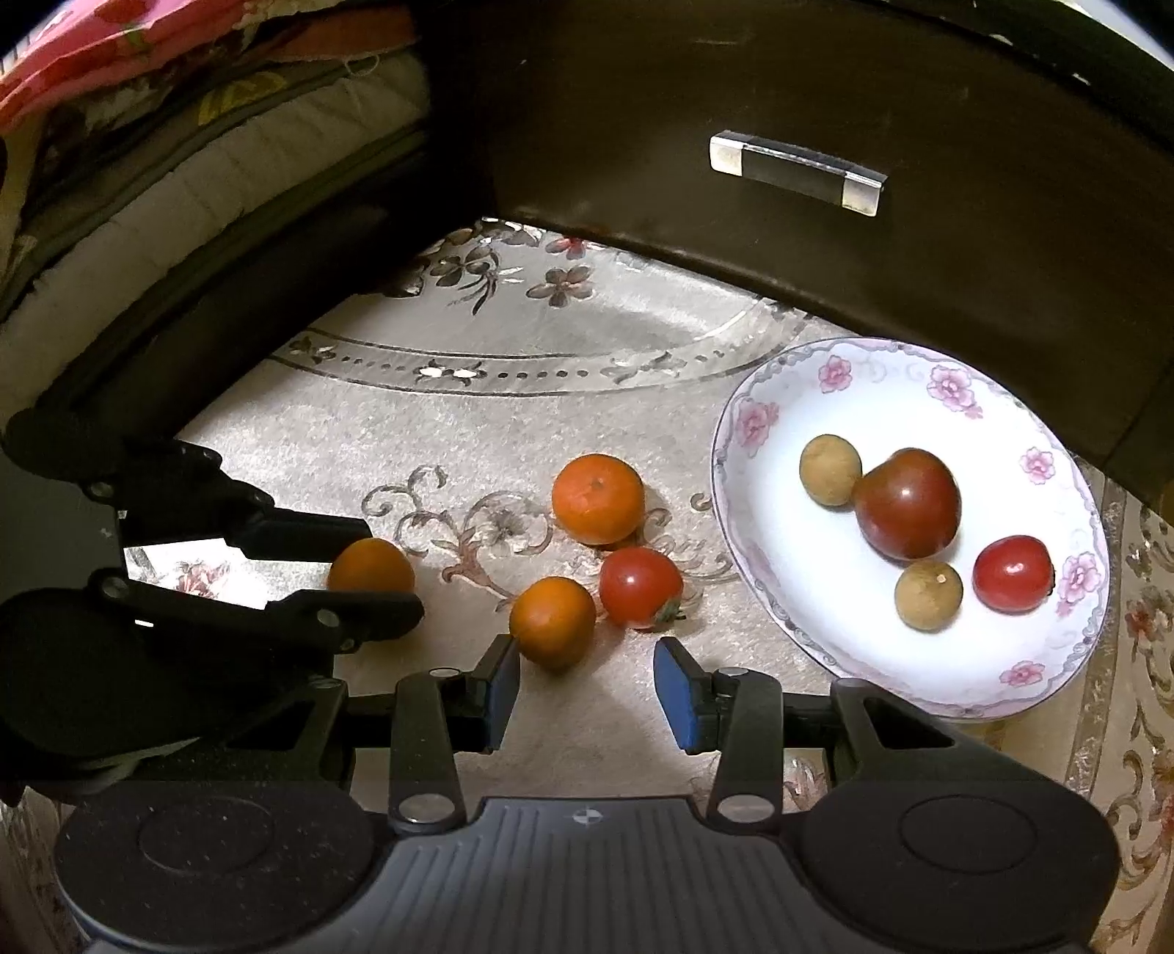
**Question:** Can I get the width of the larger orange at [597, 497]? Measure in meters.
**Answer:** 0.036

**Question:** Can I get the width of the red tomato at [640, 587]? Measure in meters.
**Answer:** 0.029

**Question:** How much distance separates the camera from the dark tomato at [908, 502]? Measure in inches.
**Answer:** 6.7

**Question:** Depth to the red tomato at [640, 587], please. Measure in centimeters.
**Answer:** 18.1

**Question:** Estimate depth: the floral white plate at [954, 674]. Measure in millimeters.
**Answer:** 157

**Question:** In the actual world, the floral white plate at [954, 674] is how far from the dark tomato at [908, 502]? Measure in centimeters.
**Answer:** 6.5

